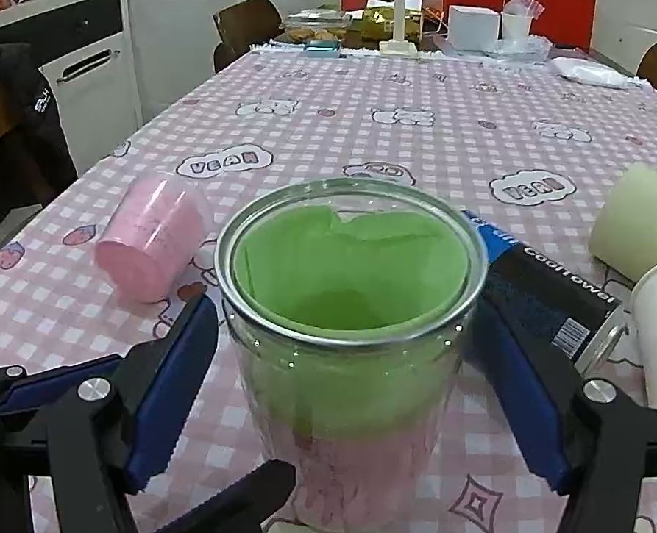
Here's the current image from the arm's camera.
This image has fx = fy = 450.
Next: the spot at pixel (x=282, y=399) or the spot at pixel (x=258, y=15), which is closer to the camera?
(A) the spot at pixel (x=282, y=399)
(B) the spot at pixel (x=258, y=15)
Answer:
(A) the spot at pixel (x=282, y=399)
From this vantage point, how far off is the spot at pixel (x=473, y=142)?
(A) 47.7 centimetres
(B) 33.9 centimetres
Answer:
(A) 47.7 centimetres
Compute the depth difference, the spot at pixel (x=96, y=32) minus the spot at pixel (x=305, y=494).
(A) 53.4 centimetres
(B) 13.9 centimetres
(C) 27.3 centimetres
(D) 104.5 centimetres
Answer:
(D) 104.5 centimetres
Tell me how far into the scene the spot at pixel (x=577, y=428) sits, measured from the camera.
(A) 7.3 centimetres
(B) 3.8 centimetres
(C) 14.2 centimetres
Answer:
(A) 7.3 centimetres
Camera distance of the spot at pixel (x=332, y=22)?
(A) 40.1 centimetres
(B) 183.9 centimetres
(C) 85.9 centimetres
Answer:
(C) 85.9 centimetres
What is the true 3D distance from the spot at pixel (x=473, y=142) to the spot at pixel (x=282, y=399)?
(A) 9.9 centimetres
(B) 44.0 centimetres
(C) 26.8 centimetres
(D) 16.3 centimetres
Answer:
(B) 44.0 centimetres
